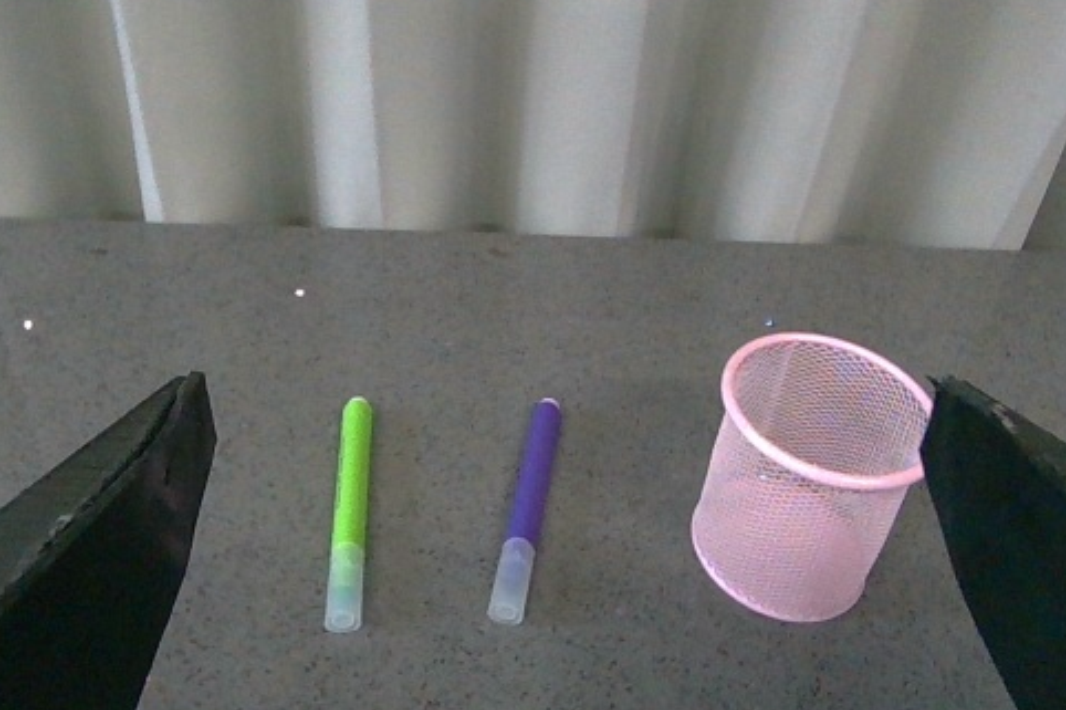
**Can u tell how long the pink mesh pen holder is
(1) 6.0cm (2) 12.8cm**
2

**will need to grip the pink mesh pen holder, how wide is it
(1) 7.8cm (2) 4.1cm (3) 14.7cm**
1

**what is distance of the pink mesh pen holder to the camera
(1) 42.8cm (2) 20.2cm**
1

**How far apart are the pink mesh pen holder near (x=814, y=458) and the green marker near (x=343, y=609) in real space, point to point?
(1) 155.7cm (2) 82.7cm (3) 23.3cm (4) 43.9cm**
3

